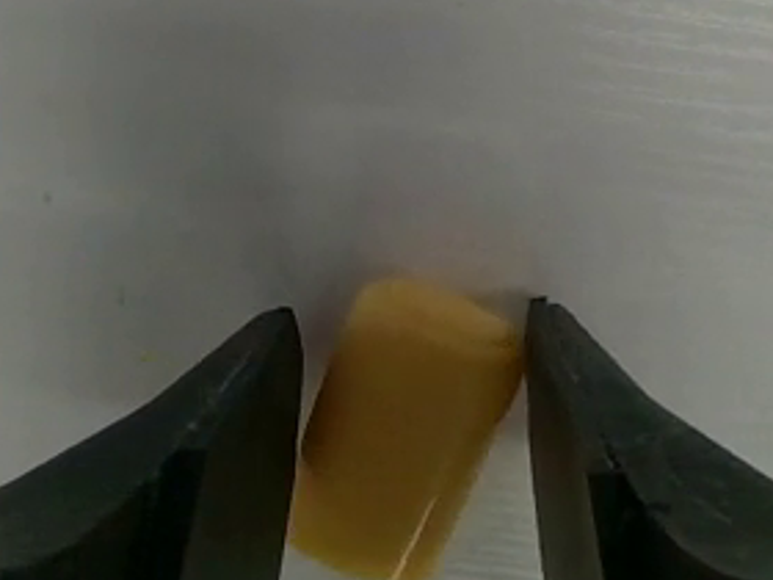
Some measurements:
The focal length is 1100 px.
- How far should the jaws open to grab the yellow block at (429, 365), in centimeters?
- About 2.3 centimeters.
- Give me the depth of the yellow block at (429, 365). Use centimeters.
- About 13.9 centimeters.
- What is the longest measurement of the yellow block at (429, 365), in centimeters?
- About 3.9 centimeters.
